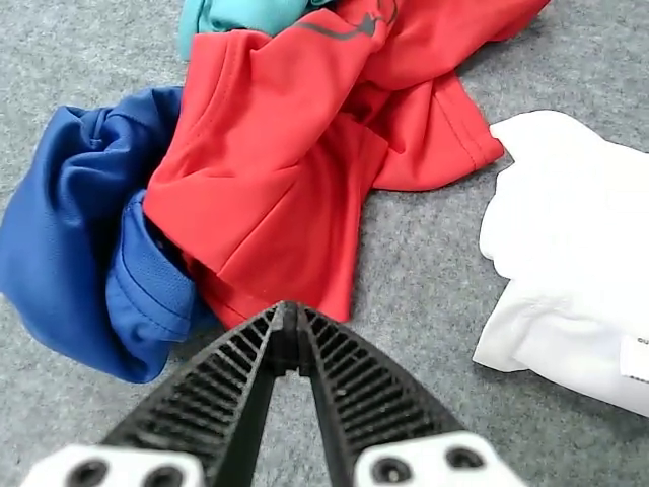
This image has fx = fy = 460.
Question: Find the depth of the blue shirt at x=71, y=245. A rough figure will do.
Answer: Maybe 20 cm.

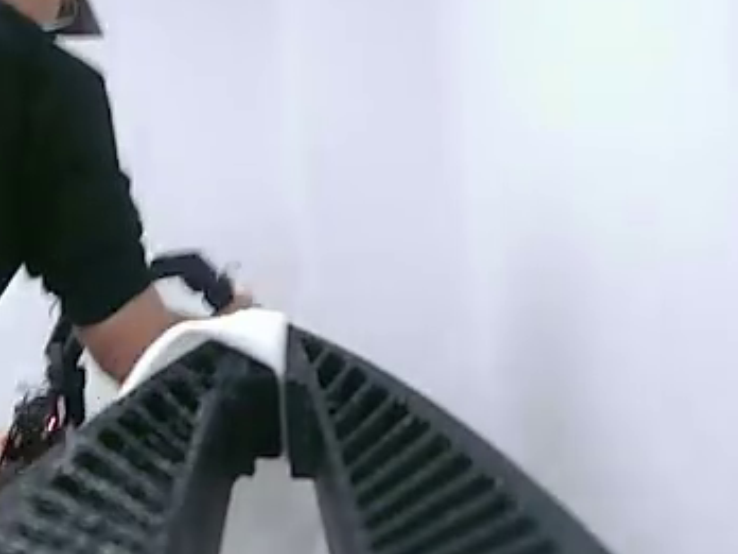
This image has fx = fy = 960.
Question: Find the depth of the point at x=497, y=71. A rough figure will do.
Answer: Maybe 96 cm.

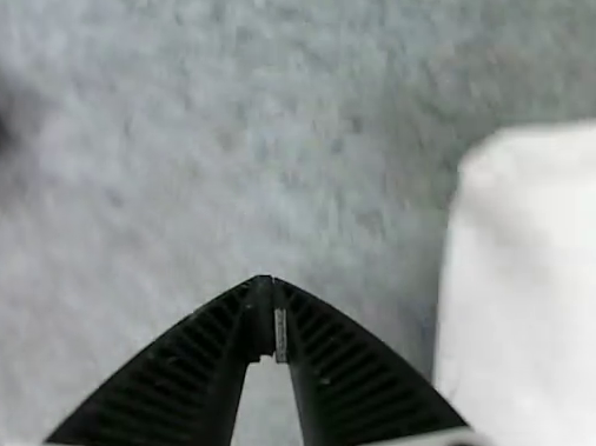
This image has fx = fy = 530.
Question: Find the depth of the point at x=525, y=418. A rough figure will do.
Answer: Maybe 20 cm.

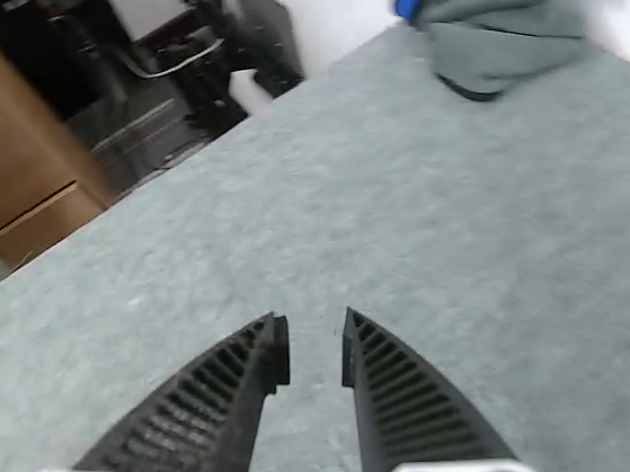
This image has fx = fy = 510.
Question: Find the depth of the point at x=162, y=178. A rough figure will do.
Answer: Maybe 49 cm.

